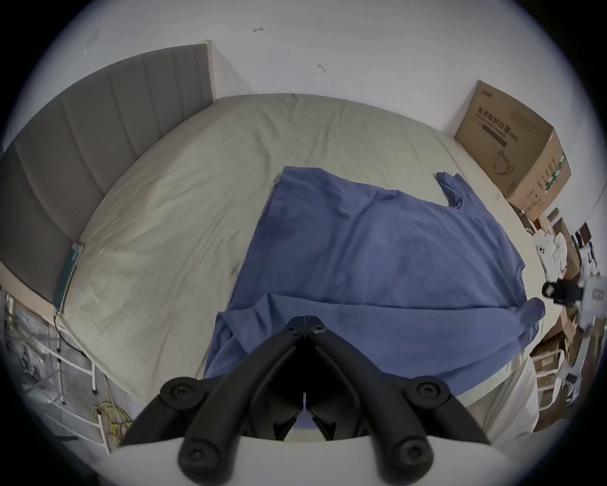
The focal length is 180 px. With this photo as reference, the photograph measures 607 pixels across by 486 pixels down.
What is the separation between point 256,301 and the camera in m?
0.178

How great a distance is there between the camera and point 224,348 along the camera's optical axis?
145 mm

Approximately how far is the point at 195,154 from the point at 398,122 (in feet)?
2.684

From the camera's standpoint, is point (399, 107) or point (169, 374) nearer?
point (169, 374)

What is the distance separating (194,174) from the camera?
298mm

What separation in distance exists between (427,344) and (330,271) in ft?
0.496

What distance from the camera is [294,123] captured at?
0.450 m

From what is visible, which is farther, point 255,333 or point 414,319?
point 414,319

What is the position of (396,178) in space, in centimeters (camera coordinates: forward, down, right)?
(33.7, -13.9, 19.8)

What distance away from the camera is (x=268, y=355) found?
0.068 metres

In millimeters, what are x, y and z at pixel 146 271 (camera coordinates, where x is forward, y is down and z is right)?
(185, 38, -218)

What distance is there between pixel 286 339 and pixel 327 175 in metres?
0.272

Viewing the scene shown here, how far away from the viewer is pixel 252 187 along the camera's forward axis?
0.924ft

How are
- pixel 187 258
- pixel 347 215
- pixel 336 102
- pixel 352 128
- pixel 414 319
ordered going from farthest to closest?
pixel 336 102 → pixel 352 128 → pixel 347 215 → pixel 187 258 → pixel 414 319

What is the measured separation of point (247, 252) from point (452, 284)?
301 mm

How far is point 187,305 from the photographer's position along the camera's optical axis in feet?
0.559

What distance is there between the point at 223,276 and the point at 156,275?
102mm

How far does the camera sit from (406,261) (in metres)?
0.218

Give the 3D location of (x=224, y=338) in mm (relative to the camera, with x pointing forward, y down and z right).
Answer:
(155, 96, -81)

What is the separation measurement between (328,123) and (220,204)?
0.435m

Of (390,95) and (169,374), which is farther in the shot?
(390,95)

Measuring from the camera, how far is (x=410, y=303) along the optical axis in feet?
0.622

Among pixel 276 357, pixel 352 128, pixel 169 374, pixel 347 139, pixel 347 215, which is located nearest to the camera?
pixel 276 357
